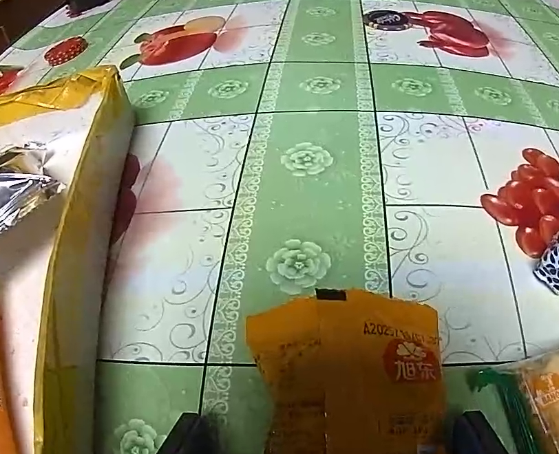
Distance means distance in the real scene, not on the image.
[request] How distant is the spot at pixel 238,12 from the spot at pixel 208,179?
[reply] Roughly 21.9 cm
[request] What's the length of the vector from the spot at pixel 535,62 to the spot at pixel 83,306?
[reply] Roughly 31.6 cm
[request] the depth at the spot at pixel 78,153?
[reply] Roughly 21.3 cm
